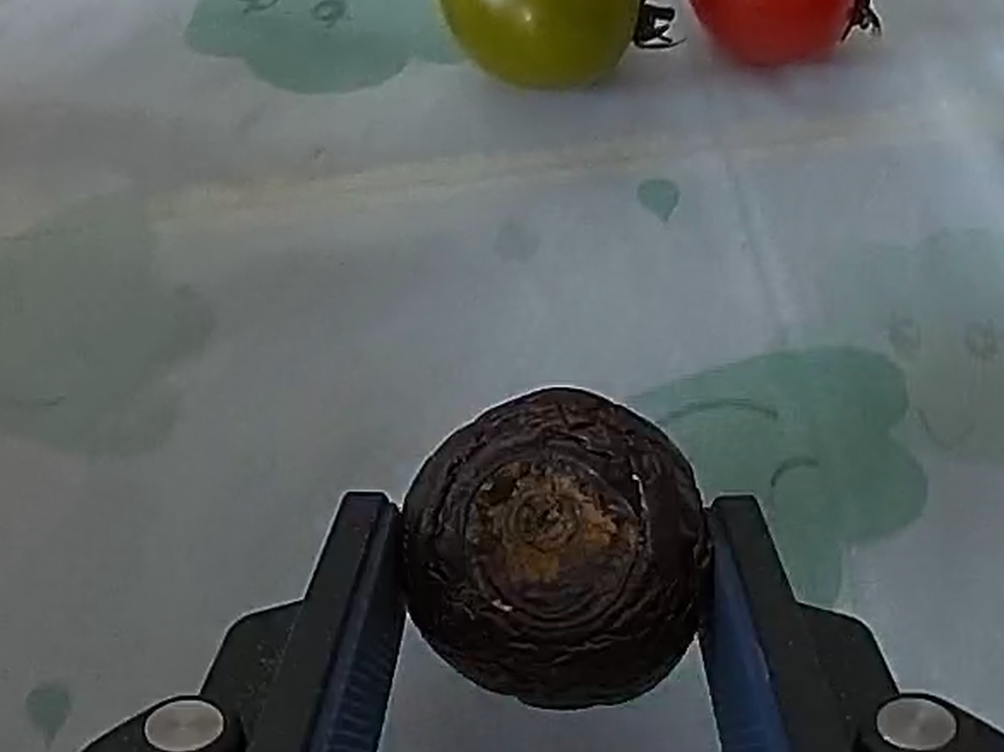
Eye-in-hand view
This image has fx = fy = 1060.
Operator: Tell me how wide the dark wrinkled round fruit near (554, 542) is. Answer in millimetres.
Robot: 31
